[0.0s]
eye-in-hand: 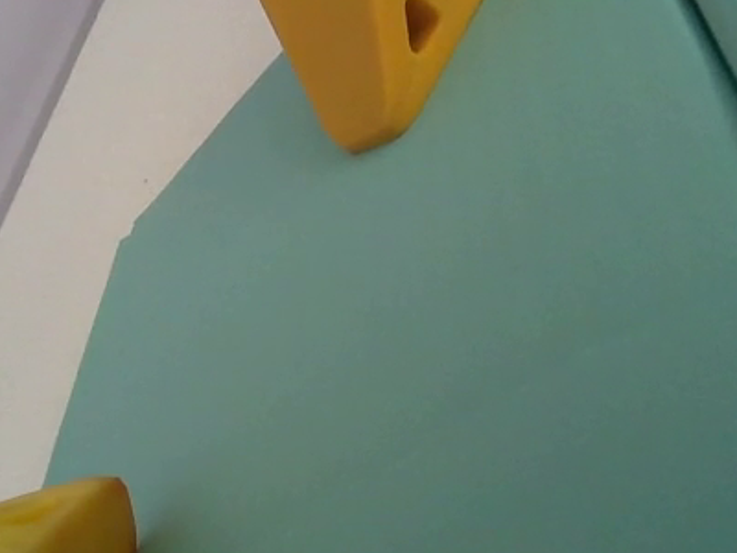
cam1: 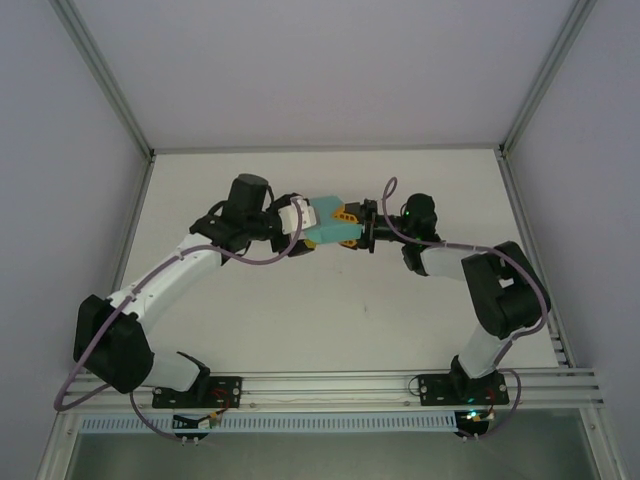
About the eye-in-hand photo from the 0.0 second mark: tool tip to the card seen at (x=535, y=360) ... 0.039 m
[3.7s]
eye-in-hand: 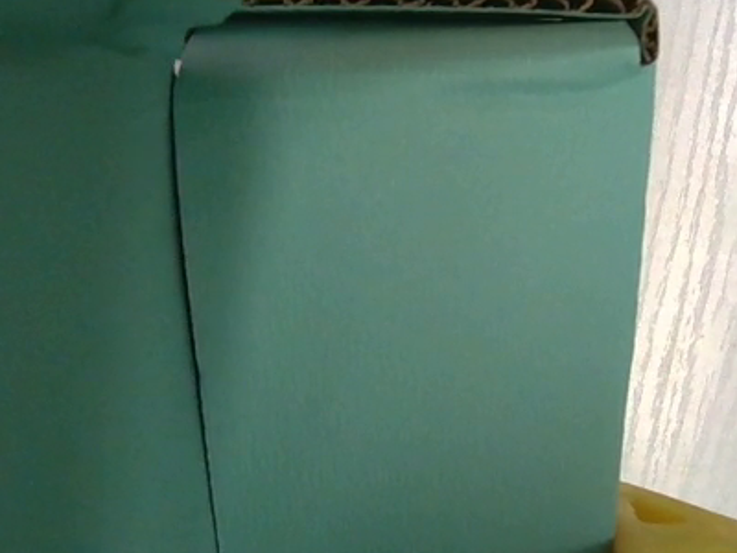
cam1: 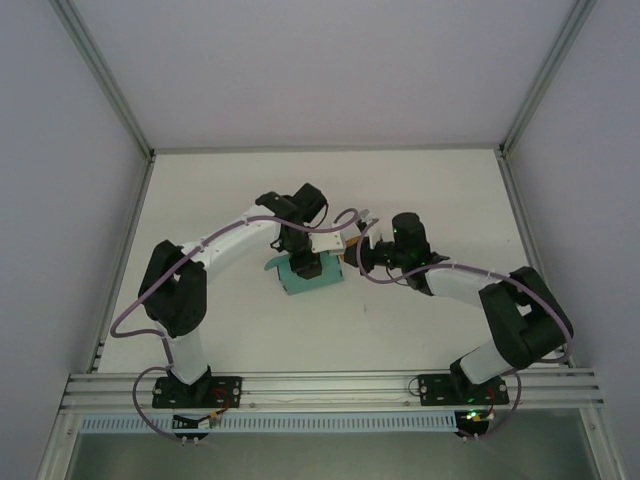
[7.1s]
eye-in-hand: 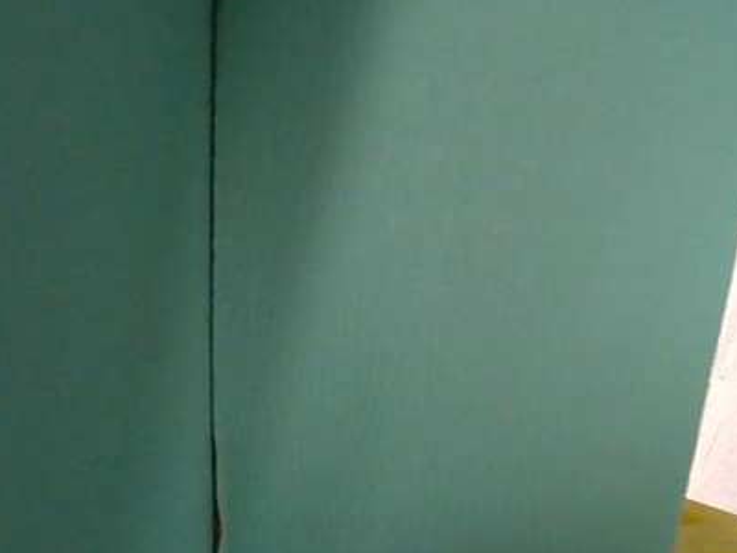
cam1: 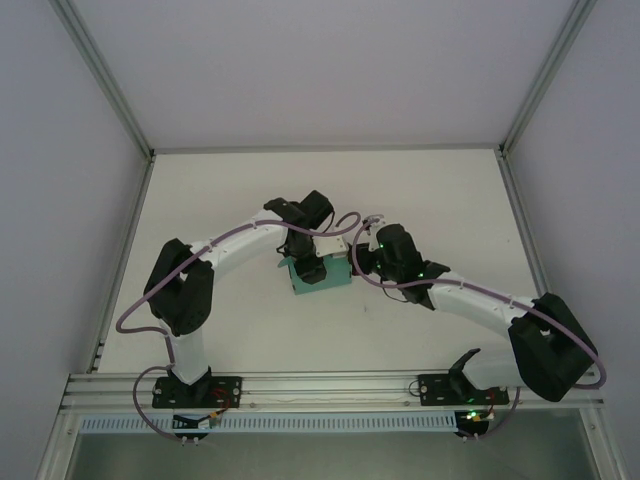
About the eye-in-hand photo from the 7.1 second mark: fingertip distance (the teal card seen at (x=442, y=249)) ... 0.047 m
